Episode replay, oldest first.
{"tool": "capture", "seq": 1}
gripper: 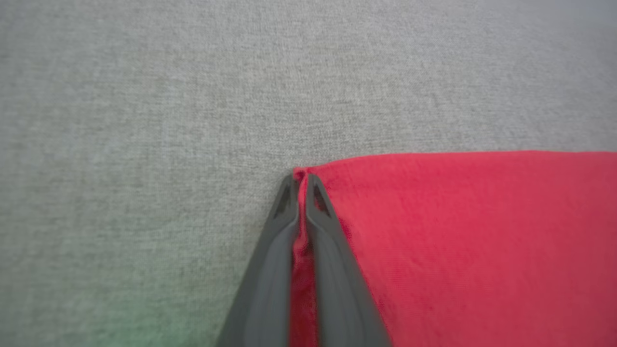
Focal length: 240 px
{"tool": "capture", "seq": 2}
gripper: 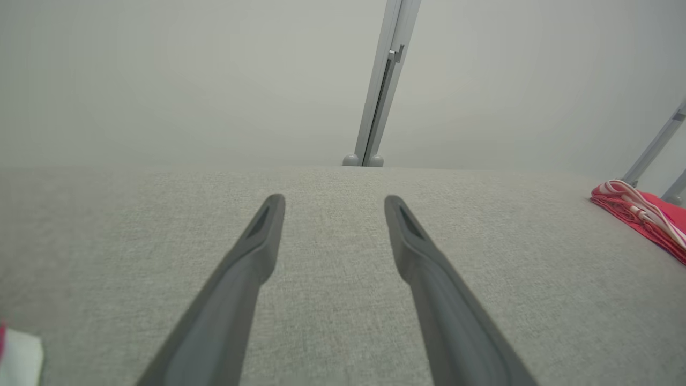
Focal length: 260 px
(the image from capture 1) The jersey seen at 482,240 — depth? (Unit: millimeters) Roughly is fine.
Roughly 96 mm.
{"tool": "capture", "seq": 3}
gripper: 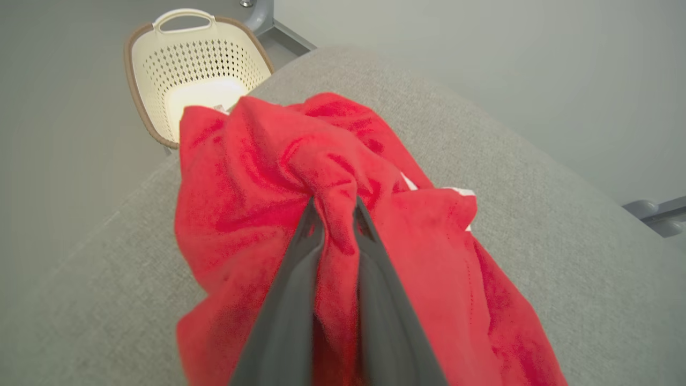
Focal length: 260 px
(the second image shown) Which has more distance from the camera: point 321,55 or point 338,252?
Point 321,55.
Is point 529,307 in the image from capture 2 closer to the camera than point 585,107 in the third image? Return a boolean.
True
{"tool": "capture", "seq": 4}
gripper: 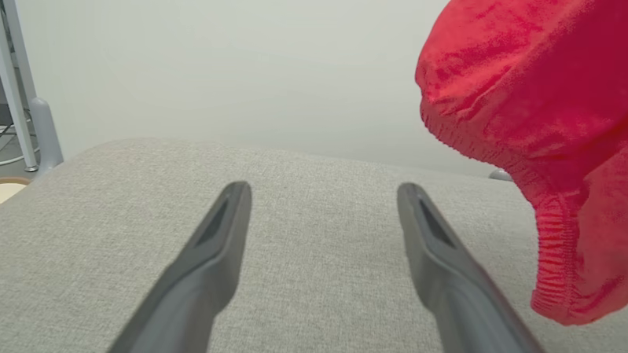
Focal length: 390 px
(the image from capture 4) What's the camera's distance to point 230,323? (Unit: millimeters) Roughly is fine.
Roughly 243 mm.
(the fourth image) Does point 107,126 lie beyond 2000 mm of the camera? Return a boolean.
False
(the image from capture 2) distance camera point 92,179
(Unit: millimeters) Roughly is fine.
Roughly 258 mm.
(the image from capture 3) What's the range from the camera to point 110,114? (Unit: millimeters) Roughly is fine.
Roughly 570 mm.
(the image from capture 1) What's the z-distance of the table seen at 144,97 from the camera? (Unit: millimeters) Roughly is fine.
Roughly 94 mm.
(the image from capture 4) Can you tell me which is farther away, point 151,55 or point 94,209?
Point 151,55.
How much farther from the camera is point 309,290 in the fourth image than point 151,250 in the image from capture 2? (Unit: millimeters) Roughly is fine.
80 mm.
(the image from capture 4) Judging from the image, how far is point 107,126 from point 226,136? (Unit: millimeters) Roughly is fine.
Roughly 266 mm.
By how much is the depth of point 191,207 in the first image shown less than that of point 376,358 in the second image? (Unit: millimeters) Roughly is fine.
65 mm.
